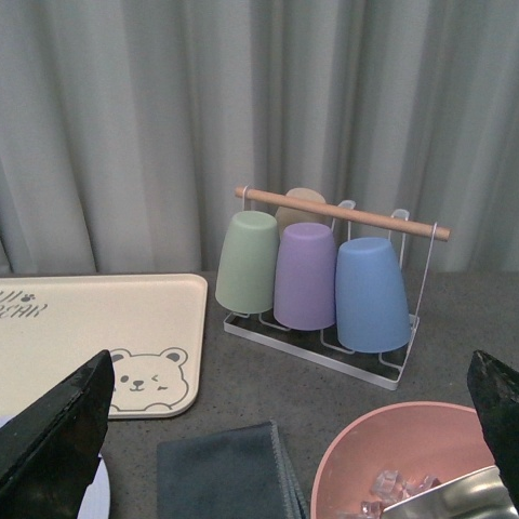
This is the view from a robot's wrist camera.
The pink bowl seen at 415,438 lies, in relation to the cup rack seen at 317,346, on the right side of it in the image.
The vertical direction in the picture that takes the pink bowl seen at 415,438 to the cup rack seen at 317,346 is up.
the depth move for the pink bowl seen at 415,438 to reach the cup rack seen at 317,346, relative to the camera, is farther
